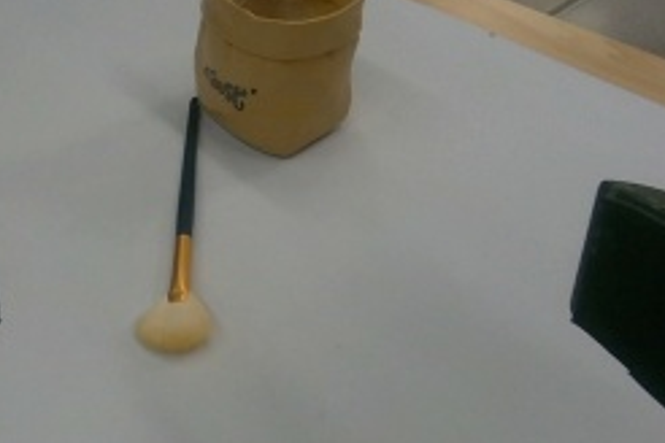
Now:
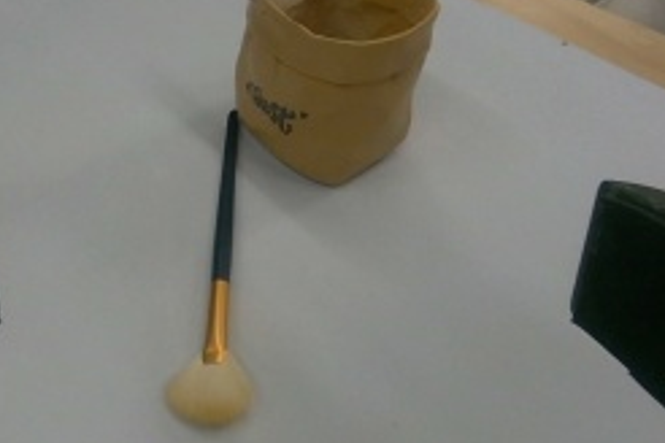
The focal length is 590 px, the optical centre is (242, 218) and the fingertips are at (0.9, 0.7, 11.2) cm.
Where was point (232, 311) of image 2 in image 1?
[194, 260]
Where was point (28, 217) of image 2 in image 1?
[12, 194]
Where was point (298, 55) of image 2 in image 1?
[245, 37]
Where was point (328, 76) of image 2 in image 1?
[272, 54]
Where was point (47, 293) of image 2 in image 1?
[30, 254]
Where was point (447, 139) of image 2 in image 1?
[390, 118]
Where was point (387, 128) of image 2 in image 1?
[328, 101]
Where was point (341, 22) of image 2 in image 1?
[285, 12]
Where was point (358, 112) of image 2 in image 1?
[300, 86]
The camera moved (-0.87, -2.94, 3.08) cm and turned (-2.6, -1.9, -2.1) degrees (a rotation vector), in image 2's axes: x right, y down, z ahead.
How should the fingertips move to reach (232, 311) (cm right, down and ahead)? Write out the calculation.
Match in image 1: (194, 260)
Lens distortion: small
With the camera's turn undone = (194, 260) rotated by (2.6, 1.9, 2.1) degrees = (213, 232)
Shift in y = 232 − 311 = -79 px
Pixels from centre = 232 − 218 = 14 px
Depth = (focal length × move down − pixels from centre × move ahead) / shift = (590 × (-2.94) − 14 × 3.08) / (-79) = (-1734.6 − 43.12) / (-79) = -1777.72 / (-79) = 22.5 cm
Right of the camera = (x − centre x) × depth / focal length = (232 − 242) × 22.5 / 590 = -0.4 cm
Down from the camera = (y − centre y) × depth / focal length = (311 − 218) × 22.5 / 590 = 3.5 cm
From the fingertips = (right, down, depth) − fingertips = (-0.4, 3.5, 22.5) − (0.9, 0.7, 11.2) = (-1.3, 2.8, 11.3) cm
Between the fingers? no
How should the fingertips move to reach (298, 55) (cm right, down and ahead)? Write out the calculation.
Match in image 1: (245, 37)
Lens distortion: small
With the camera's turn undone = (245, 37) rotated by (2.6, 1.9, 2.1) degrees = (272, 8)
Shift in y = 8 − 55 = -47 px
Pixels from centre = 8 − 218 = -210 px
Depth = (focal length × move down − pixels from centre × move ahead) / shift = (590 × (-2.94) − (-210) × 3.08) / (-47) = (-1734.6 − (-646.8)) / (-47) = -1087.8 / (-47) = 23.1 cm
Right of the camera = (x − centre x) × depth / focal length = (298 − 242) × 23.1 / 590 = 2.2 cm
Down from the camera = (y − centre y) × depth / focal length = (55 − 218) × 23.1 / 590 = -6.4 cm
From the fingertips = (right, down, depth) − fingertips = (2.2, -6.4, 23.1) − (0.9, 0.7, 11.2) = (1.3, -7.1, 11.9) cm
Between the fingers? no
